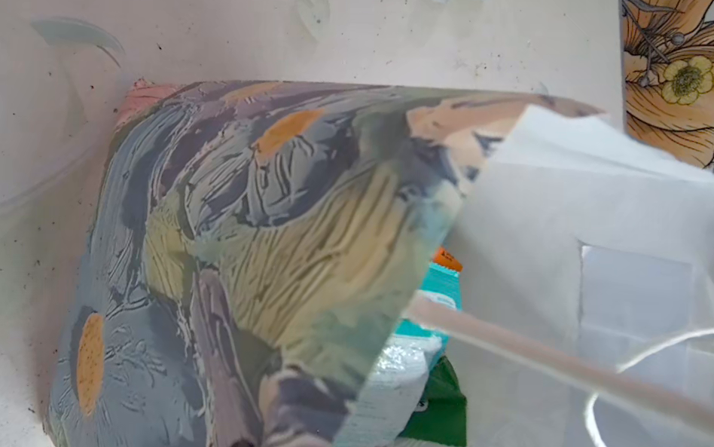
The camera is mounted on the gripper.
Which lies at a shorter distance from the camera: the spot at x=41, y=286 or the spot at x=237, y=393?
Answer:
the spot at x=237, y=393
More than 50 centimetres between the camera and the spot at x=4, y=416? True or false?
Answer:
false
Of the spot at x=685, y=46 and the spot at x=4, y=281, which sits deeper in the scene?
Answer:
the spot at x=685, y=46
Would you say the spot at x=233, y=294 sits under 20 centimetres away from the camera? True or false?
Answer:
true
how far apart the spot at x=28, y=324 and the spot at x=41, y=286
Answer:
approximately 2.1 centimetres
What depth would a depth sensor at the camera report for the spot at x=28, y=324?
Answer:
approximately 26.4 centimetres
